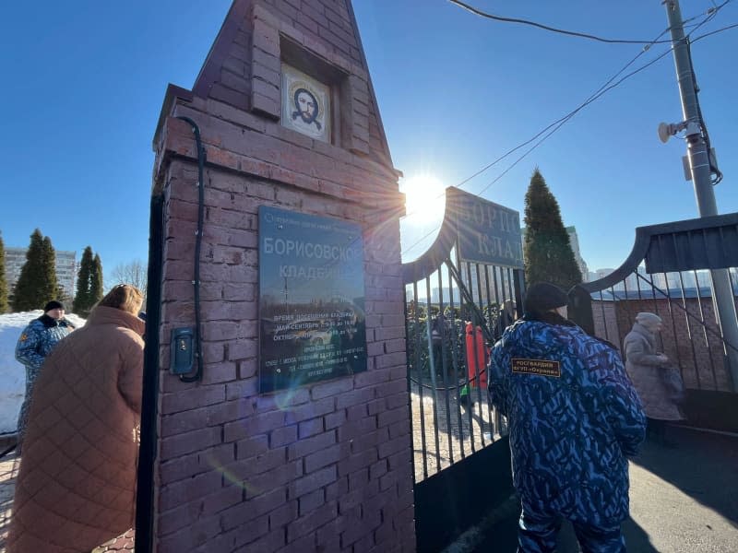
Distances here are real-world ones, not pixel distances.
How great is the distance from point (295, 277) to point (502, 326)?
101 inches

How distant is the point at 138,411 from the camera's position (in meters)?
1.91

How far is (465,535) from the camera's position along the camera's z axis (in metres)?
2.63

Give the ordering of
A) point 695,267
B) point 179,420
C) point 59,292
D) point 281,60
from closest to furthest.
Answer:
point 179,420
point 281,60
point 695,267
point 59,292

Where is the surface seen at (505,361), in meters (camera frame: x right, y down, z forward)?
(0.85, 0.53, 2.06)

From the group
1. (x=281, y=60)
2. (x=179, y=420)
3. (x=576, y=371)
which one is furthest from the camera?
(x=281, y=60)

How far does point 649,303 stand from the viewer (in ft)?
23.4

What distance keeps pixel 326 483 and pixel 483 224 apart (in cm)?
249

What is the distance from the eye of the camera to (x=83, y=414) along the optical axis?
5.71 feet

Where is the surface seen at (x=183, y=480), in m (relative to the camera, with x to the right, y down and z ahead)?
(-0.73, 0.80, 1.31)

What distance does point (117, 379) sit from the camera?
72.5 inches

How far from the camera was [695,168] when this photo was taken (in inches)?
211

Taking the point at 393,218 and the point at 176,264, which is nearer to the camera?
the point at 176,264

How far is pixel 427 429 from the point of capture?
495 centimetres

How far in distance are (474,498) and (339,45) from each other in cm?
370

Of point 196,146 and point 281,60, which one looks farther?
point 281,60

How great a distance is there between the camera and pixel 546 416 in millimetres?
1797

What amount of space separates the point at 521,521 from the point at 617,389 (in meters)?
1.03

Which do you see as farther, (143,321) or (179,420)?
(143,321)

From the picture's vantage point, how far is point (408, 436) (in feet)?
7.35

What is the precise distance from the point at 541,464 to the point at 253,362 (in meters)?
1.62

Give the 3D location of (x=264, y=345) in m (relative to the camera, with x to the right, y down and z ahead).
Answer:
(-0.49, 0.32, 1.56)

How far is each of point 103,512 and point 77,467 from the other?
0.96ft
